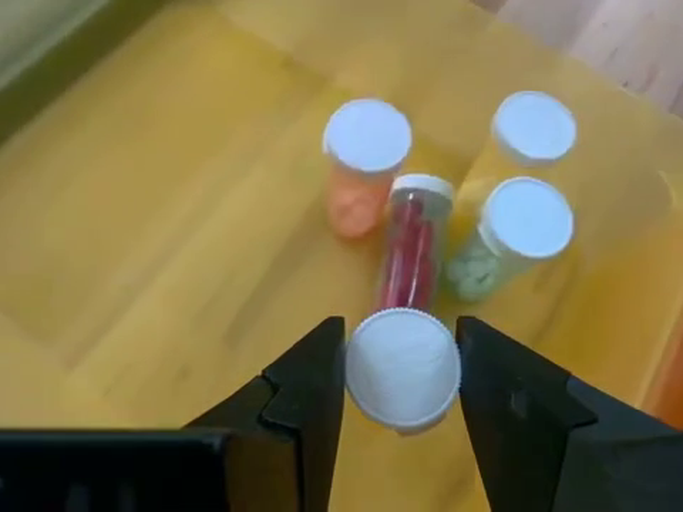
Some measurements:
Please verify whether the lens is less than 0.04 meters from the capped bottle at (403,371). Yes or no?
No.
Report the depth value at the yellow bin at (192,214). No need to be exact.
About 0.20 meters.
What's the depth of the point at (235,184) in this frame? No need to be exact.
About 0.20 meters.
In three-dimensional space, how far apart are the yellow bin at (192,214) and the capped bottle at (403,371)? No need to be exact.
About 0.14 meters.
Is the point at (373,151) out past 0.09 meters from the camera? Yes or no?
Yes.
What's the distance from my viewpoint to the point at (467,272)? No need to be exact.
About 0.16 meters.
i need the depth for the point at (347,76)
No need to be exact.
About 0.22 meters.
